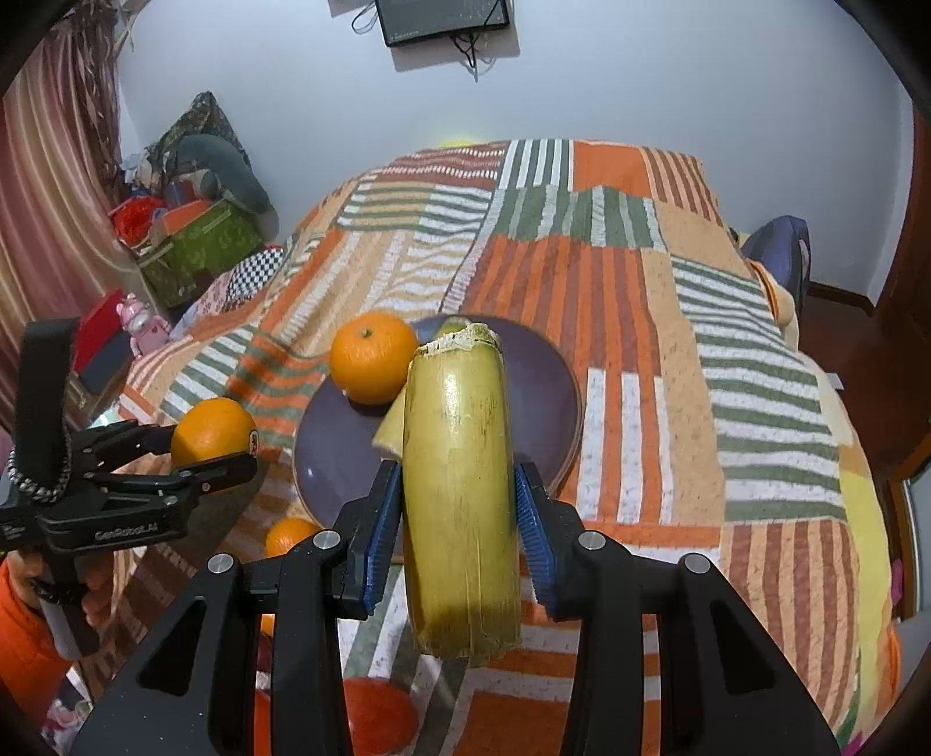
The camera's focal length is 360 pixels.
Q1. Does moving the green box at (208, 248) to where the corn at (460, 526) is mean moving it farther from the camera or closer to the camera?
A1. closer

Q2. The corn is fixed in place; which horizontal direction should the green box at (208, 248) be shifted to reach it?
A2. right

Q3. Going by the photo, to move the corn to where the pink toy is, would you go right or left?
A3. left

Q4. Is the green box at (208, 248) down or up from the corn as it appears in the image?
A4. up

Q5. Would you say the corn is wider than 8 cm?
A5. no

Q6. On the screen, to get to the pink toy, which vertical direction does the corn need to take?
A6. up

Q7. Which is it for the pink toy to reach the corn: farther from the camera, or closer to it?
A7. closer

